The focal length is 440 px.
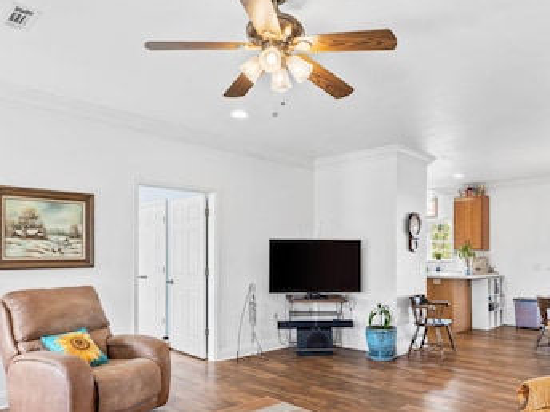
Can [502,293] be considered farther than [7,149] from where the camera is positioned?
Yes

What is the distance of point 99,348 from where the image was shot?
147 inches

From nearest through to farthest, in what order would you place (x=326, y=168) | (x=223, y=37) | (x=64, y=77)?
1. (x=223, y=37)
2. (x=64, y=77)
3. (x=326, y=168)

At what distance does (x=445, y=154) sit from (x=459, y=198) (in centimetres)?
264

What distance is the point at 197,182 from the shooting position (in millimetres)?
5340

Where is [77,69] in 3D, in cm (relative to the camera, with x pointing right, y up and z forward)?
(-142, 98, 366)

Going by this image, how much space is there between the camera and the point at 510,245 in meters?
7.49

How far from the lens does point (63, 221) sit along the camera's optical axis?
4.35 metres

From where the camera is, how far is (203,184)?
539 cm

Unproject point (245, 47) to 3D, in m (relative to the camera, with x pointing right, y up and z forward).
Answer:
(-0.13, 0.79, 2.41)

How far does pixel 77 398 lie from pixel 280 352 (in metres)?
3.12

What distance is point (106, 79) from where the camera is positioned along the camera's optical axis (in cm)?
381

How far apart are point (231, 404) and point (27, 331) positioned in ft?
5.46

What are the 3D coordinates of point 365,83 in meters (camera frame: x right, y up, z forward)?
(0.75, 0.96, 3.62)

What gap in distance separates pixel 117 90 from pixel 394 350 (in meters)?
4.01

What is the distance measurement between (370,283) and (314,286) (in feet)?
2.46

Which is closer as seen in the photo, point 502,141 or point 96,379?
point 96,379

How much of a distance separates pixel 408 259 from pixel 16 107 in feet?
14.7

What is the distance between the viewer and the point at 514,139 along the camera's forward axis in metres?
5.02

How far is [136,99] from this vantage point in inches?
168

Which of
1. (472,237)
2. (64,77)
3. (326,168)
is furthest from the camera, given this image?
(472,237)

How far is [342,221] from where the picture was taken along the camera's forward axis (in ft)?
20.1

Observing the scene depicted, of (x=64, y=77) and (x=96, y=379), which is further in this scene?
(x=64, y=77)
